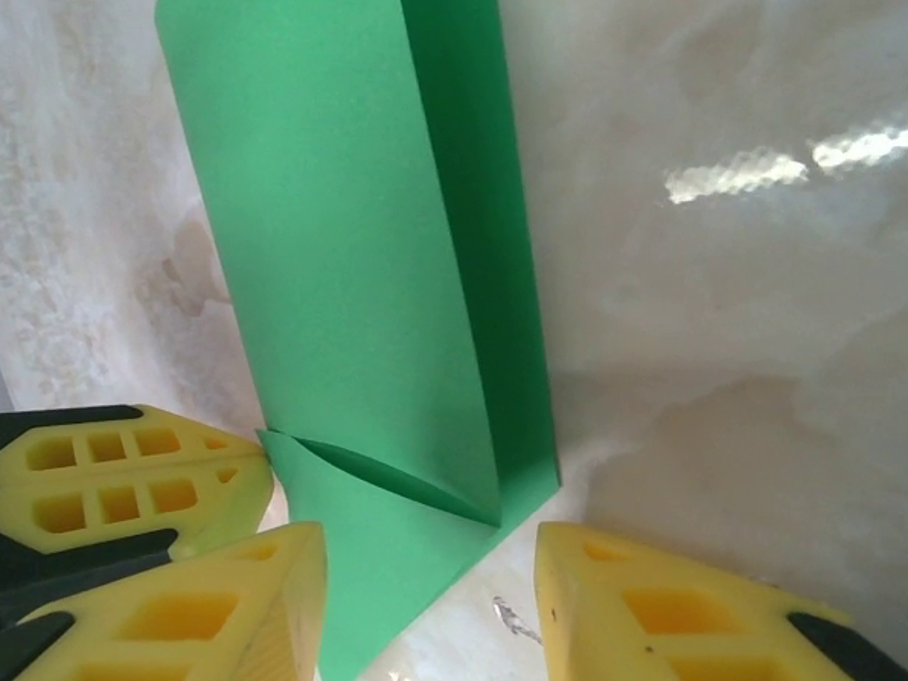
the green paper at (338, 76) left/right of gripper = left
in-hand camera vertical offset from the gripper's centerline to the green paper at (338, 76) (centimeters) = up by 6.7
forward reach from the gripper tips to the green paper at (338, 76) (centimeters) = 2.6
